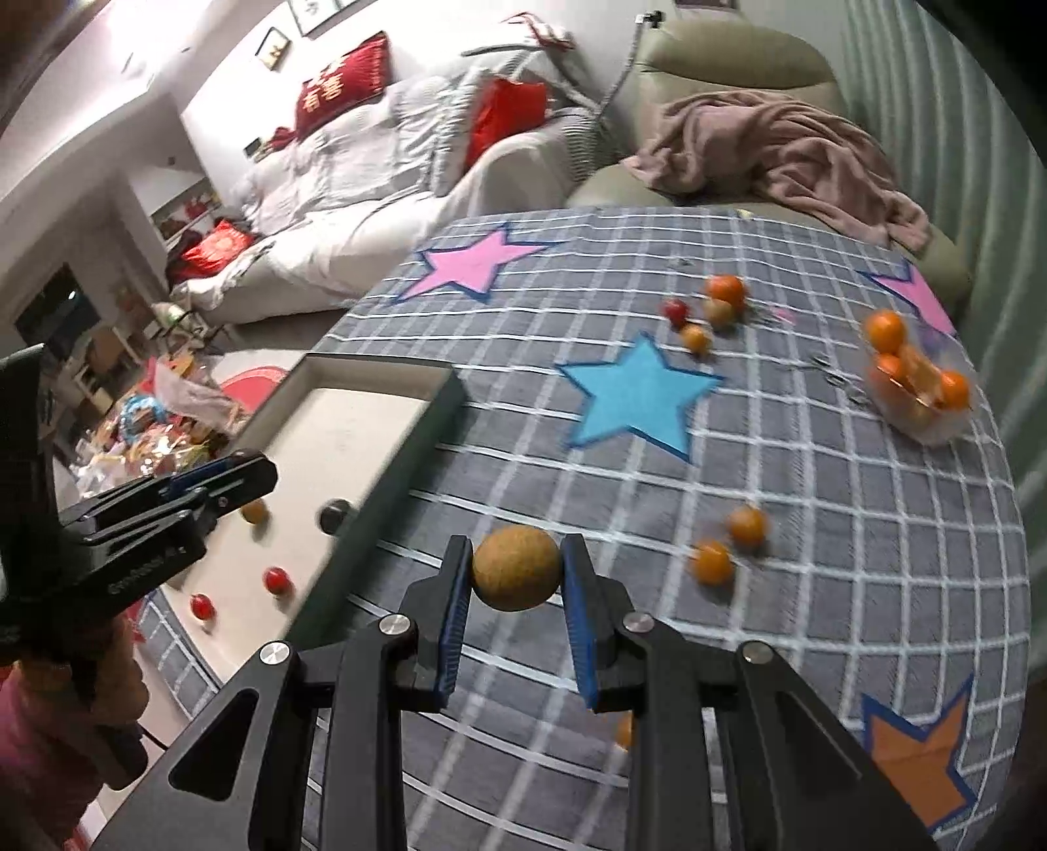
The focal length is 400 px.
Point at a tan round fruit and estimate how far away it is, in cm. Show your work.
Pixel: (517, 571)
Edge pixels: (517, 525), (517, 611)
Apparent span = 611 − 525 = 86 px
True span ≈ 2.5 cm
Depth = focal length × true span ÷ apparent span = 400 × 2.5 ÷ 86 = 11.6 cm
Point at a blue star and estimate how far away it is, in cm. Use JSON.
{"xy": [638, 394], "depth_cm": 28.1}
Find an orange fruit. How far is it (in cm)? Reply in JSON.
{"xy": [710, 562], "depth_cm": 17.9}
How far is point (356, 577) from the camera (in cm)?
24.3
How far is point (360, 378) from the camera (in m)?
0.368
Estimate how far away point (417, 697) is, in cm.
6.1
